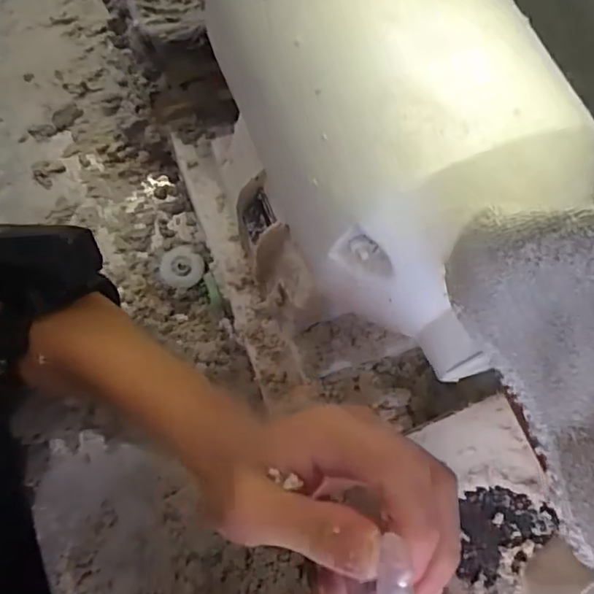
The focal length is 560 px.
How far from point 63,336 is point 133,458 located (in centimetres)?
12.3

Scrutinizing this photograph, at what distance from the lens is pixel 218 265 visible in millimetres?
378

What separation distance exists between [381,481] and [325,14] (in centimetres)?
17.0

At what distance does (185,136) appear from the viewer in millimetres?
409

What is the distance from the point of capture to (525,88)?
0.192m

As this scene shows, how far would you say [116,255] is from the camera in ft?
1.459

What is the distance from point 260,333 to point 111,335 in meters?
0.092

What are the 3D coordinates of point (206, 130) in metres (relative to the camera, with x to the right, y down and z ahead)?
(-0.067, -0.123, 0.414)

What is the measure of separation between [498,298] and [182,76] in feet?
1.030

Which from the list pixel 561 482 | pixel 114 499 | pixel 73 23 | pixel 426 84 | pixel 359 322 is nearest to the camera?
pixel 561 482

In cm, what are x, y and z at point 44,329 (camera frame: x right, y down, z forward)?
(-14.1, 1.8, 31.4)

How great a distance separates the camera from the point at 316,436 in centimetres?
21.1

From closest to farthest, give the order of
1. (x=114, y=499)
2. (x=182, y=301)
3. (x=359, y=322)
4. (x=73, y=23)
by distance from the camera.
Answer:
(x=359, y=322) → (x=114, y=499) → (x=182, y=301) → (x=73, y=23)

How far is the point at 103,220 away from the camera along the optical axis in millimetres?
458

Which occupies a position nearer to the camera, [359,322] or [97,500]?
[359,322]

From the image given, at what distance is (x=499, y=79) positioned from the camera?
0.193 meters

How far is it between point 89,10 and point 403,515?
1.760 ft

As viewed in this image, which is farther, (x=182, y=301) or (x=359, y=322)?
(x=182, y=301)

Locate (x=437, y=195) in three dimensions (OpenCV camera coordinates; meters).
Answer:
(0.047, -0.034, 0.186)

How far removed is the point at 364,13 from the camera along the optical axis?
0.205 metres

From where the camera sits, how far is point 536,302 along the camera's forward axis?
0.460ft

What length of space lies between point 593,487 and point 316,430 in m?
0.096
